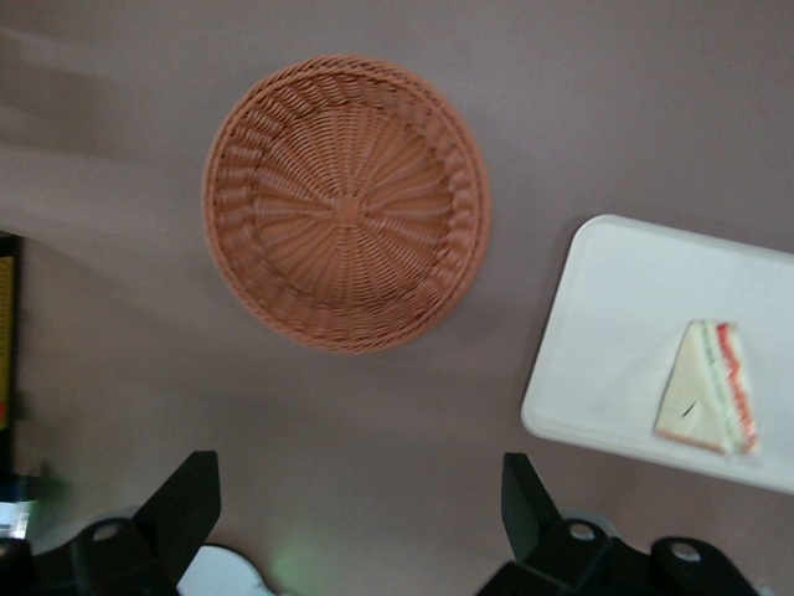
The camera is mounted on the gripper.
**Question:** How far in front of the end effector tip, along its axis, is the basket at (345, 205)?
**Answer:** 15.0 in

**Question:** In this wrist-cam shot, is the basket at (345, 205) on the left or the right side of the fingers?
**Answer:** left

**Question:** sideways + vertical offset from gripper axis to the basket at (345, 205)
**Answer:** left: 1.8 in; up: 3.9 in

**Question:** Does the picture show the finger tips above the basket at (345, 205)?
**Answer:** no

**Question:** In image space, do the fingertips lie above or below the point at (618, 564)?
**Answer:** above

